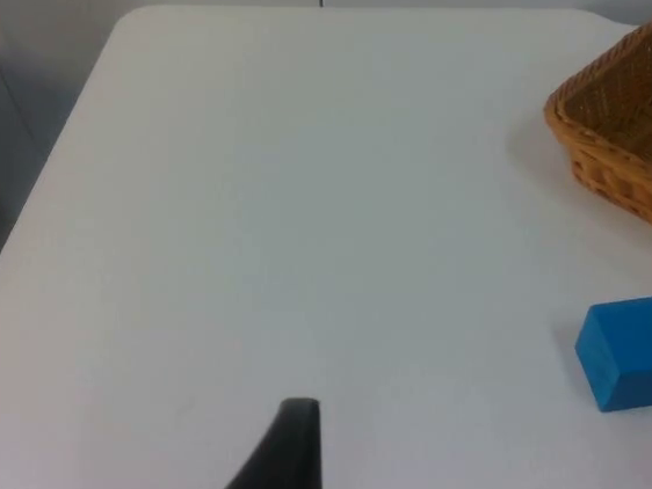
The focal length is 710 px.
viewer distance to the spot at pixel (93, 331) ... 499 millimetres.
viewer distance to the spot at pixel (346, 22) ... 737 millimetres.
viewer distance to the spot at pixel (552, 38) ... 700 millimetres.
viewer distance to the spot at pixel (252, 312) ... 504 millimetres.
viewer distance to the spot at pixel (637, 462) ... 419 millimetres.
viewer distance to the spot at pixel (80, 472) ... 433 millimetres.
